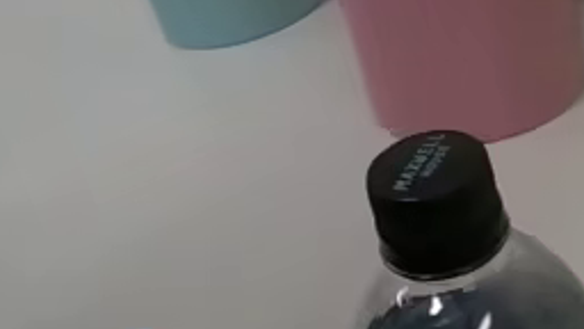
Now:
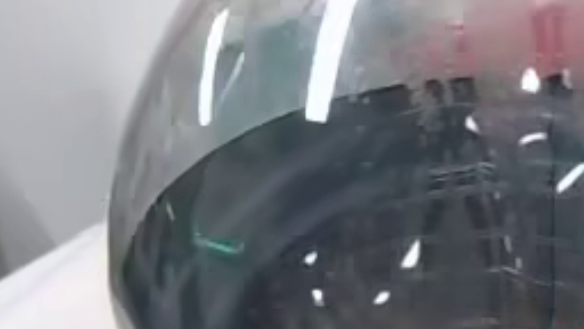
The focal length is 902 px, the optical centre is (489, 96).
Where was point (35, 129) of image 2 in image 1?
out of view
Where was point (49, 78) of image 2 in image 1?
out of view
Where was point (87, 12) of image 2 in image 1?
out of view
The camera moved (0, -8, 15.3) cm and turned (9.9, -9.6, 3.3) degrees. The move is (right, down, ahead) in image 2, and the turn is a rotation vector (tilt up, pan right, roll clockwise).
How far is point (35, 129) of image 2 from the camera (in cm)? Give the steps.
Same point in image 1: out of view, so can't triangulate
Depth: about 128.1 cm
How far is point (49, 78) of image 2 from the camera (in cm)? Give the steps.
Same point in image 1: out of view, so can't triangulate
Depth: about 117.5 cm
